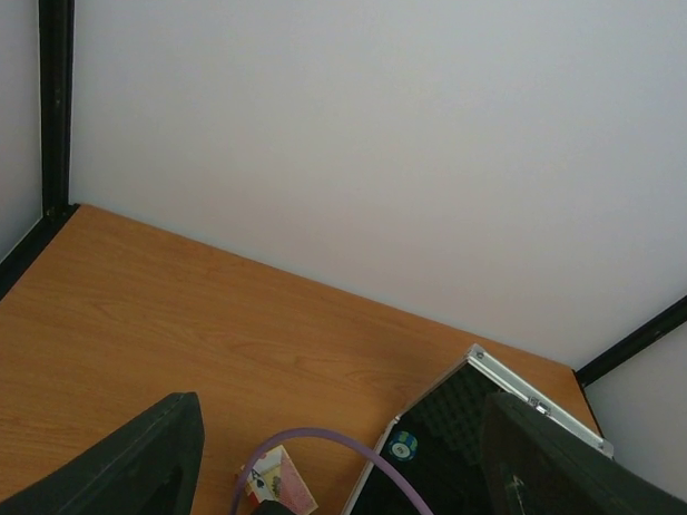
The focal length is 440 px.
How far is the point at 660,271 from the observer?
2.819ft

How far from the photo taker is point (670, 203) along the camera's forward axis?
29.81 inches

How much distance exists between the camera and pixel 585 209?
763 millimetres

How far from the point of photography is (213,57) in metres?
0.603

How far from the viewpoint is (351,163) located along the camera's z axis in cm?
70.9

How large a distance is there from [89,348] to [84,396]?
0.232 ft

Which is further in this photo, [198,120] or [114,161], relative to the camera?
[114,161]

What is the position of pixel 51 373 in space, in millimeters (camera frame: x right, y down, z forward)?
(-366, 146, 536)

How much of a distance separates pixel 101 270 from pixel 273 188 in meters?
0.300

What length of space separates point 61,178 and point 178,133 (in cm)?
22.2

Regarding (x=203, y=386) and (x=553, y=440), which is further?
(x=203, y=386)

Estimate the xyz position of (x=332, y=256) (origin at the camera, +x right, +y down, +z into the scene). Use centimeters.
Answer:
(-2.2, -0.1, 83.6)

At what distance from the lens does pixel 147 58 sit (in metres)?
0.605

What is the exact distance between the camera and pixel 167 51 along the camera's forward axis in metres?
0.600

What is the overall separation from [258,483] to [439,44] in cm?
61.8

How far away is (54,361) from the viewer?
0.546 metres

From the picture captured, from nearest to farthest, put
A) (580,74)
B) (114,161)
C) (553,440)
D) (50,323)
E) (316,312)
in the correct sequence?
(553,440) < (50,323) < (580,74) < (114,161) < (316,312)

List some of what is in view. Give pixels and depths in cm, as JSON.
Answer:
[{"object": "pink-white card pack", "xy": [280, 483], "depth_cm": 54.2}]
